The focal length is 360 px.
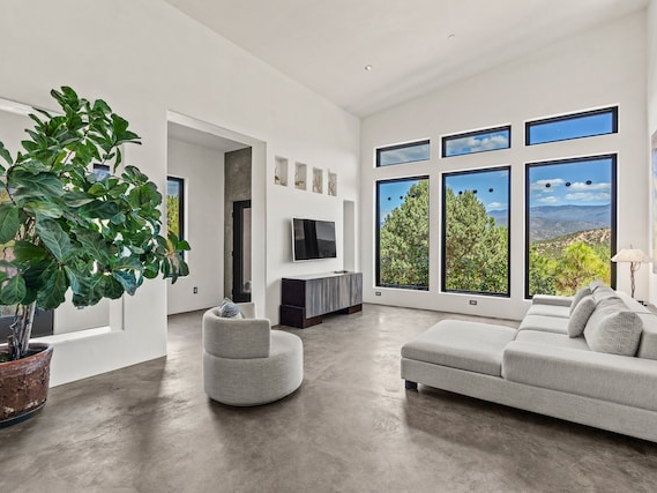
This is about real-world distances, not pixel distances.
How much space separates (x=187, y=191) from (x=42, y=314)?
2.97 m

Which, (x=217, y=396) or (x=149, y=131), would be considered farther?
(x=149, y=131)

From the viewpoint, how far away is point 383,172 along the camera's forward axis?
7.20 m

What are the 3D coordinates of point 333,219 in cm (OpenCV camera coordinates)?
(8, -50, 664)

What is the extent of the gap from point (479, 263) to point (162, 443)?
218 inches

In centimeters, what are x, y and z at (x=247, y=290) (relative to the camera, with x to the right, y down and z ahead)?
(-161, 87, 705)

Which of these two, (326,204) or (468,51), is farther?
(326,204)

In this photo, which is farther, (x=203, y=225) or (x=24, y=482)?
(x=203, y=225)

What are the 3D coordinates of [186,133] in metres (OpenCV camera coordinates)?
(-2.41, -1.92, 6.03)

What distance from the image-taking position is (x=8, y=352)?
257cm

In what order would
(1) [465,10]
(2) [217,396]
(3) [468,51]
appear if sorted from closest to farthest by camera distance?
(2) [217,396]
(1) [465,10]
(3) [468,51]

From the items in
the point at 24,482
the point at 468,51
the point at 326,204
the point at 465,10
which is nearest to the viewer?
the point at 24,482

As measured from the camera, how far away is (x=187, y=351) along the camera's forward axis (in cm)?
414

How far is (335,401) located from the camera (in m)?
2.84

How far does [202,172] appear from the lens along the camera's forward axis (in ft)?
22.4

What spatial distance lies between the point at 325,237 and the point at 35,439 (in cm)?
463

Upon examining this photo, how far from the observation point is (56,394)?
295cm

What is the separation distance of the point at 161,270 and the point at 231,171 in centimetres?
450

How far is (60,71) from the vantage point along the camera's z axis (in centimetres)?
314

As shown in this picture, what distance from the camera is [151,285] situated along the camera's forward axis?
379 centimetres

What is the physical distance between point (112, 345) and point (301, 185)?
3.61m

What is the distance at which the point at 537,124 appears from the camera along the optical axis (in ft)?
18.9

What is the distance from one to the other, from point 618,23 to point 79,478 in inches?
301
